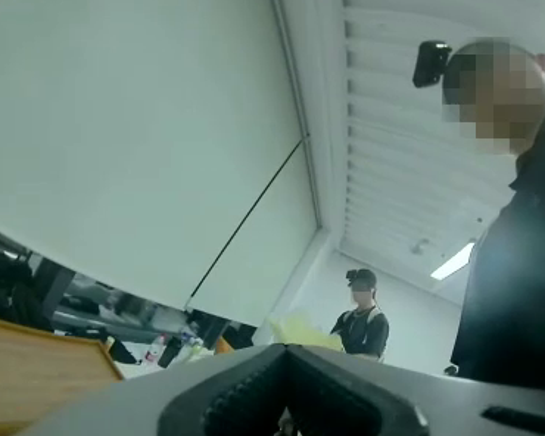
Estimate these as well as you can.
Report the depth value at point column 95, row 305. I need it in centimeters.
125.9
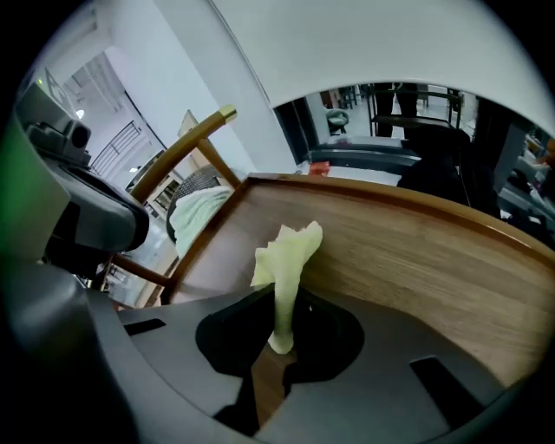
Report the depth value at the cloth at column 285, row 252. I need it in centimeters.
10.8
